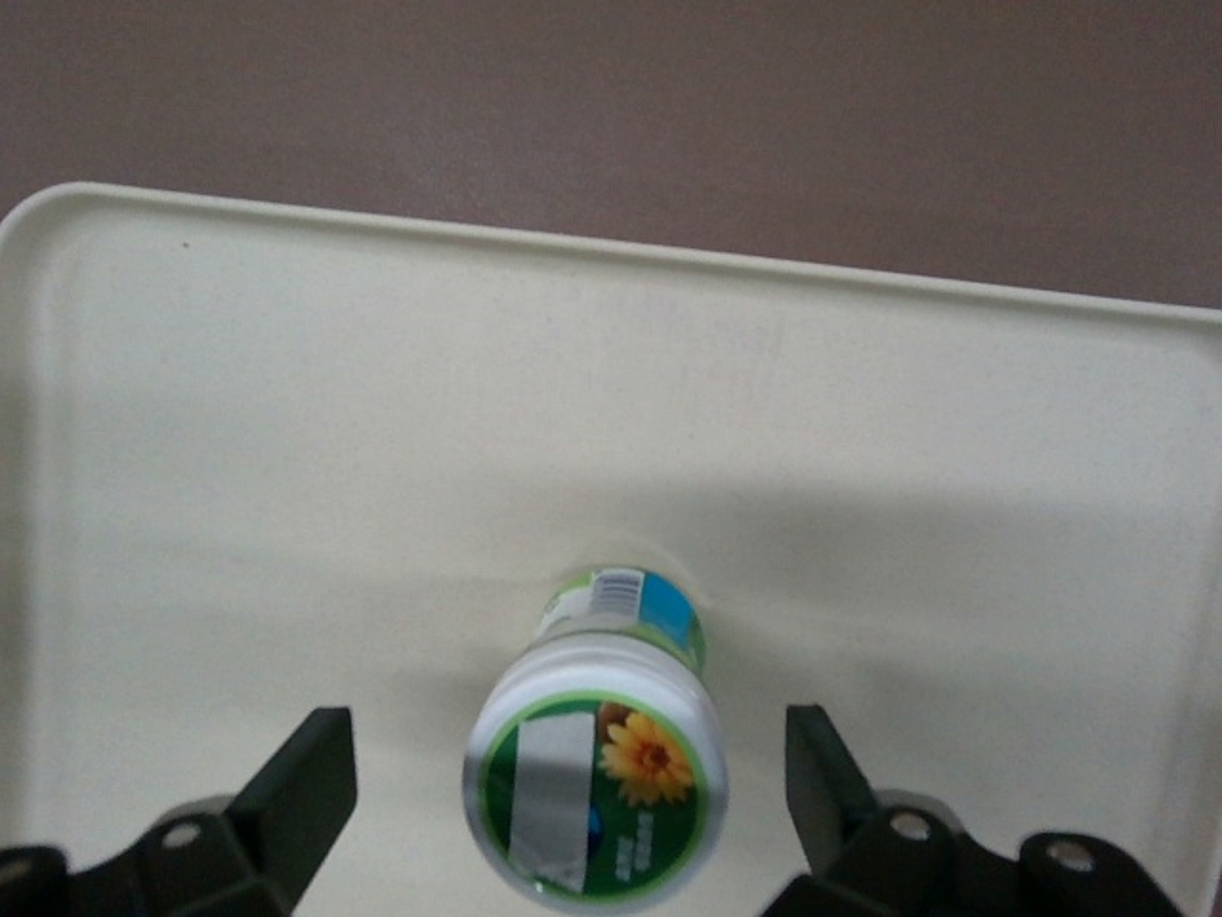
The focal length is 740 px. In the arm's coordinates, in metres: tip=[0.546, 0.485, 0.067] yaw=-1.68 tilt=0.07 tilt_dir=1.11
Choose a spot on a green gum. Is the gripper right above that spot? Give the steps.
Green gum: pixel (596, 784)
Spot straight below the gripper: (573, 712)
Gap right in the picture ≈ 0.005 m
Gap up in the picture ≈ -0.012 m
Picture right, in the arm's axes = (cos(yaw), sin(yaw)) = (cos(-1.68), sin(-1.68)) = (-0.109, -0.994)
Picture up, in the arm's axes = (-sin(yaw), cos(yaw)) = (0.994, -0.109)
Move = gap right × picture right + gap up × picture up = 0.005 × (-0.109, -0.994) + (-0.012) × (0.994, -0.109) = (-0.012, -0.004) m
New position = tip + move = (0.546, 0.485) + (-0.012, -0.004) = (0.534, 0.481) m
Length of the move = √((-0.012)² + (-0.004)²) = 0.013 m
Lined up (within 0.02 m)? 0.013 < 0.02, so yes
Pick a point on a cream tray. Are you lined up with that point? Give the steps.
Cream tray: pixel (289, 383)
Spot straight below the gripper: (573, 712)
Gap right in the picture ≈ -0.099 m
Gap up in the picture ≈ 0.071 m
Picture right, in the arm's axes = (cos(yaw), sin(yaw)) = (cos(-1.68), sin(-1.68)) = (-0.109, -0.994)
Picture up, in the arm's axes = (-sin(yaw), cos(yaw)) = (0.994, -0.109)
Move = gap right × picture right + gap up × picture up = -0.099 × (-0.109, -0.994) + 0.071 × (0.994, -0.109) = (0.081, 0.091) m
New position = tip + move = (0.546, 0.485) + (0.081, 0.091) = (0.627, 0.576) m
Length of the move = √(0.081² + 0.091²) = 0.122 m
Lined up (within 0.02 m)? 0.122 ≥ 0.02, so no
